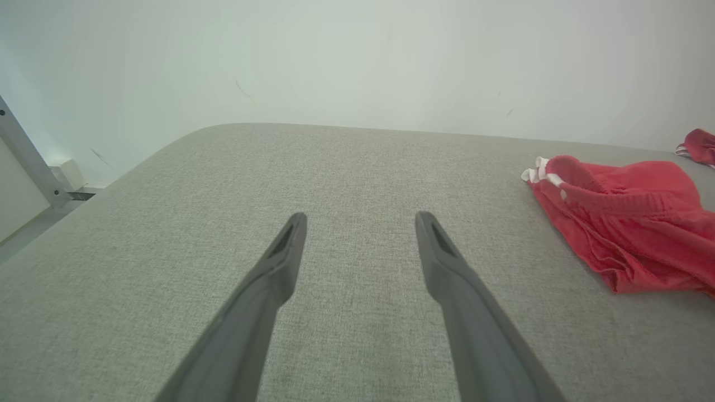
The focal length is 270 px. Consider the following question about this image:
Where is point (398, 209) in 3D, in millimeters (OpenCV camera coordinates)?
(40, -3, 255)

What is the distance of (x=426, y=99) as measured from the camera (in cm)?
58.1

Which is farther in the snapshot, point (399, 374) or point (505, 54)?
point (505, 54)

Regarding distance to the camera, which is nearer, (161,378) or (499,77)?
(161,378)

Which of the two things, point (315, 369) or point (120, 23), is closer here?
point (315, 369)

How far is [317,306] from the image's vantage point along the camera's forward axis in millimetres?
185

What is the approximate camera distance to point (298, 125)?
45.4 cm

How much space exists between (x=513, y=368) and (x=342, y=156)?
31.1cm

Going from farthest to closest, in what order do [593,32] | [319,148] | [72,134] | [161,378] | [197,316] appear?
1. [72,134]
2. [593,32]
3. [319,148]
4. [197,316]
5. [161,378]

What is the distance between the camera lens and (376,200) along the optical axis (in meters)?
0.266

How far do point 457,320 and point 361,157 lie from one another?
0.290m

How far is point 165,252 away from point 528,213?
1.067ft

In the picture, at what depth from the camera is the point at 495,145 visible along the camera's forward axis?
15.27 inches

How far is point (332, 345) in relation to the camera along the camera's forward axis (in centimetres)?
16.7

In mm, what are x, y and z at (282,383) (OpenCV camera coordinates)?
(-42, 98, 152)

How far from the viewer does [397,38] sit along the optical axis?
0.524 meters

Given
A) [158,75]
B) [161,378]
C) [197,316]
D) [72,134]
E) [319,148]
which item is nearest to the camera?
[161,378]

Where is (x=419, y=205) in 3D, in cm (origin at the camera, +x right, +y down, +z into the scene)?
(6.2, -0.7, 26.0)

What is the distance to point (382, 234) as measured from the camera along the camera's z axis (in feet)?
0.760

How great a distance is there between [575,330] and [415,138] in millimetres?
302

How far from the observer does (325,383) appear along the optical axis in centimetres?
15.2

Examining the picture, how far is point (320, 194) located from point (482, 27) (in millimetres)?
487

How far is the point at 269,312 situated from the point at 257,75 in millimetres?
630
